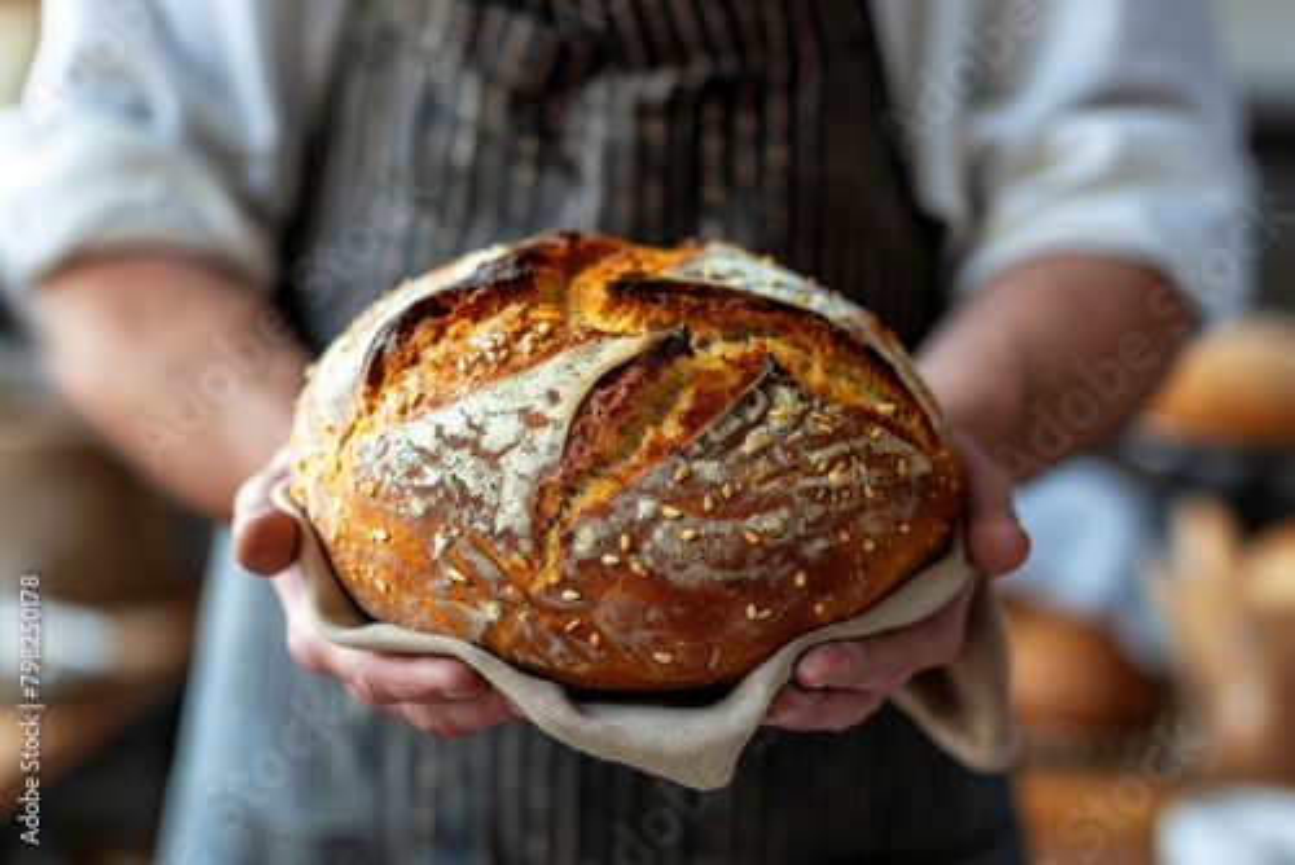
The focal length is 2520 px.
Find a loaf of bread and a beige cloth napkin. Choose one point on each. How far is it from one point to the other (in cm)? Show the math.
Loaf of bread: at (622, 462), depth: about 93.7 cm
Beige cloth napkin: at (739, 713), depth: about 92.6 cm
Difference across the image: about 10.2 cm
Depth difference = 93.7 - 92.6 = 1.1 cm
Total distance = sqrt(difference across the image^2 + depth difference^2) = sqrt(10.2^2 + 1.1^2) = 10.3 cm
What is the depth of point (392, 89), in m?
1.245
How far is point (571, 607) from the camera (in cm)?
93.2
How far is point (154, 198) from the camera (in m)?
1.223
